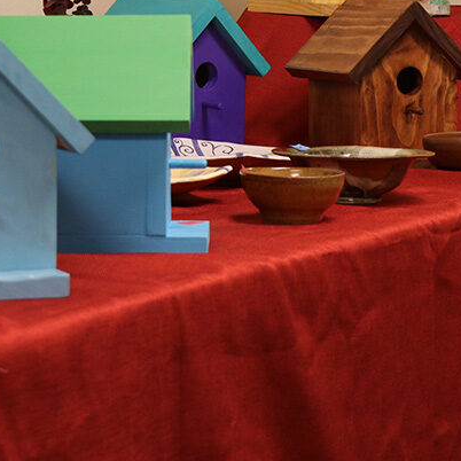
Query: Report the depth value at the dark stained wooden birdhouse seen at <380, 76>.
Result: 7.6 ft.
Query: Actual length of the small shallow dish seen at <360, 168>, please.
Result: 0.6 ft.
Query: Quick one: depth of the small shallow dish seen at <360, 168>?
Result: 6.7 ft.
